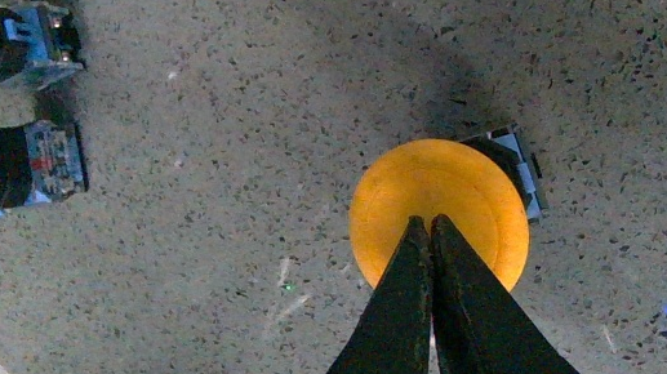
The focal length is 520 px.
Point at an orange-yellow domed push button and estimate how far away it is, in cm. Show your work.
Position in the image: (427, 179)
Opposite edges: (350, 211), (525, 216)
Size in the image = √((525 - 350)² + (216 - 211)²) = 175 px
Physical size ≈ 3.4 cm
Distance from the camera = focal length · physical size / size in the image = 520 · 3.4 / 175 = 10.1 cm
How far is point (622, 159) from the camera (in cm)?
15.0
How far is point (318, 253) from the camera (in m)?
0.184
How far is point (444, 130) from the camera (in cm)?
16.7
